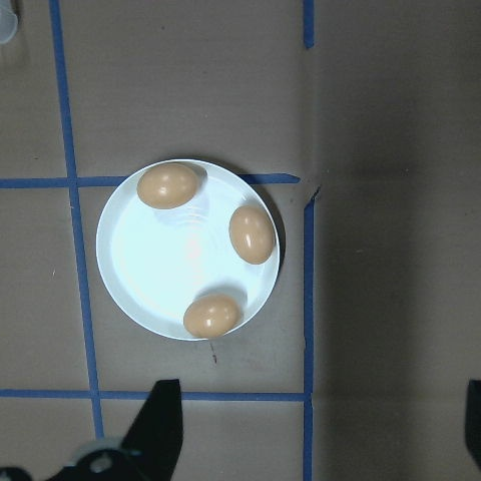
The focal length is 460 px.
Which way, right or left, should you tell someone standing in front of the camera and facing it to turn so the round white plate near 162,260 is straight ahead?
Right.
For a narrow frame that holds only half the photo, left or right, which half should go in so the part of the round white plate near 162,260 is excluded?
Right.
